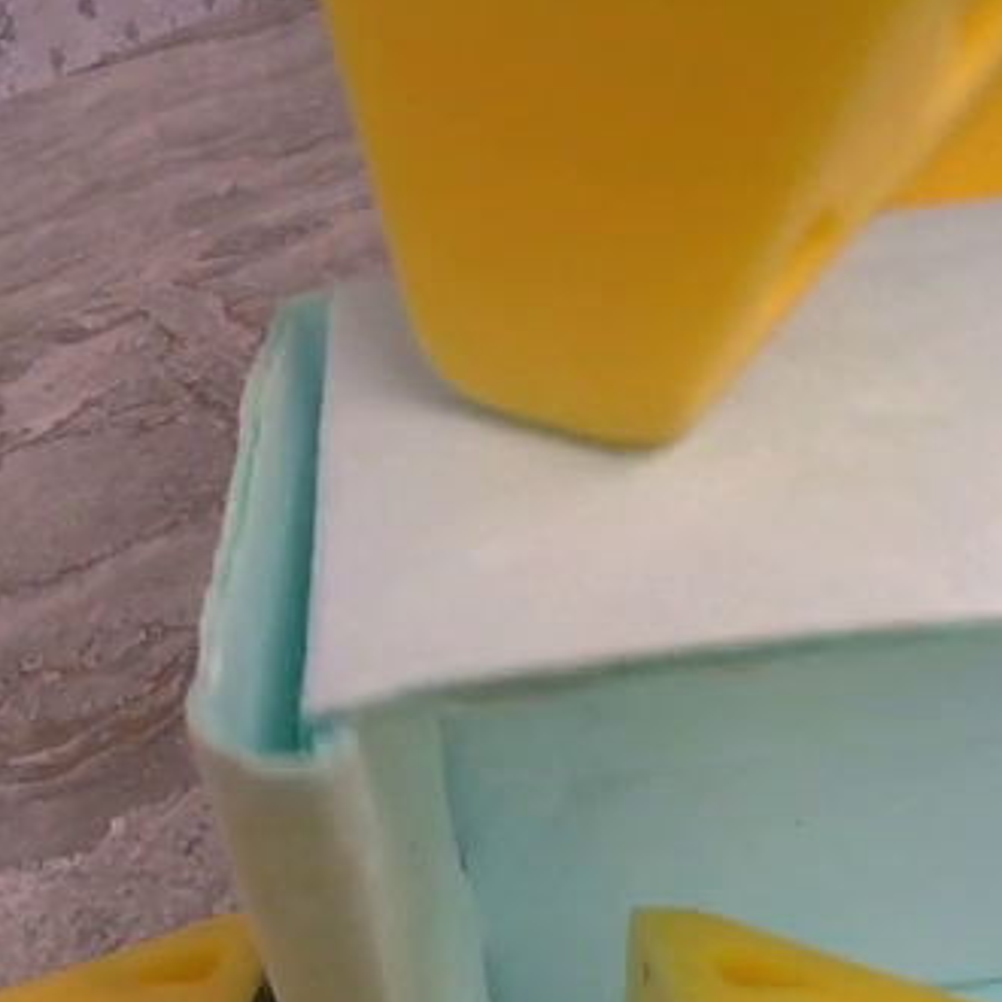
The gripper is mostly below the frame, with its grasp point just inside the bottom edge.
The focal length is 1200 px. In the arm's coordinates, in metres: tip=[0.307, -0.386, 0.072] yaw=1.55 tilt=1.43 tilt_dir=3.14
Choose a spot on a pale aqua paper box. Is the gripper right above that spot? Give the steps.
Pale aqua paper box: pixel (894, 633)
Going straight down, the gripper lands at: (462, 975)
Error right in the picture ≈ 0.024 m
Error up in the picture ≈ -0.015 m (as if seen from straight overhead; perspective puts the point's pixel above the landing spot)
Picture right, in the arm's axes = (cos(yaw), sin(yaw)) = (cos(1.55), sin(1.55)) = (0.021, 1.000)
Picture up, in the arm's axes = (-sin(yaw), cos(yaw)) = (-1.000, 0.021)
Move = error right × picture right + error up × picture up = 0.024 × (0.021, 1.000) + (-0.015) × (-1.000, 0.021) = (0.016, 0.024) m
New position = tip + move = (0.307, -0.386) + (0.016, 0.024) = (0.323, -0.362) m
Distance to move = √(0.016² + 0.024²) = 0.029 m
Lined up (within 0.02 m)? 0.029 ≥ 0.02, so no
